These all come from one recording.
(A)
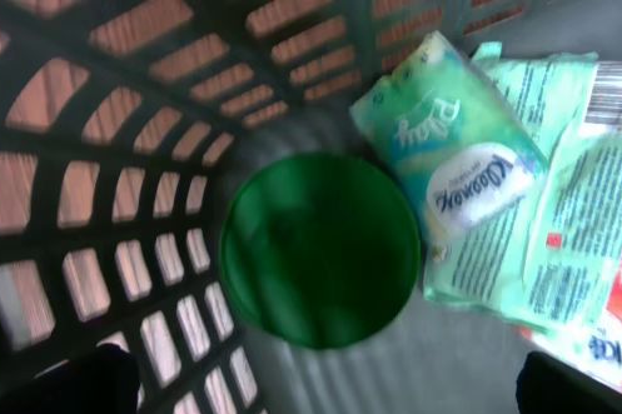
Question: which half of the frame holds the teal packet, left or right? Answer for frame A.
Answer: right

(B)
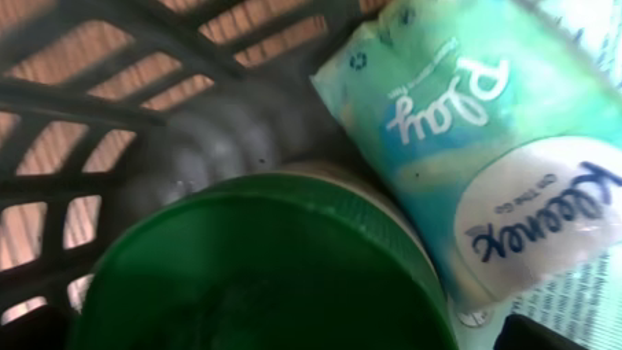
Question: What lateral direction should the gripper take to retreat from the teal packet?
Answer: left

